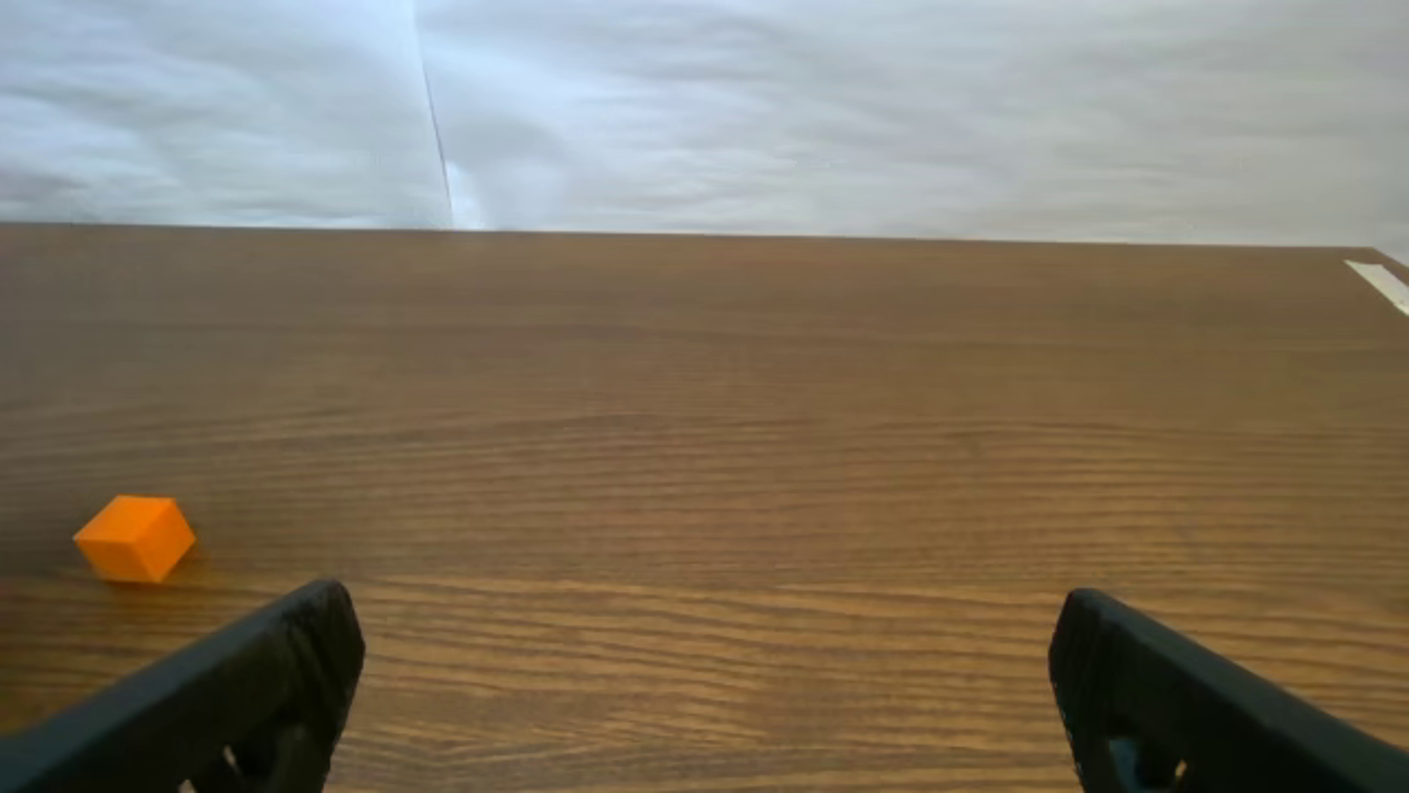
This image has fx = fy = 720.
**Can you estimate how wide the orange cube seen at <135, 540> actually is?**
4.2 centimetres

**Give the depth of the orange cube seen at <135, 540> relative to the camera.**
29.8 centimetres

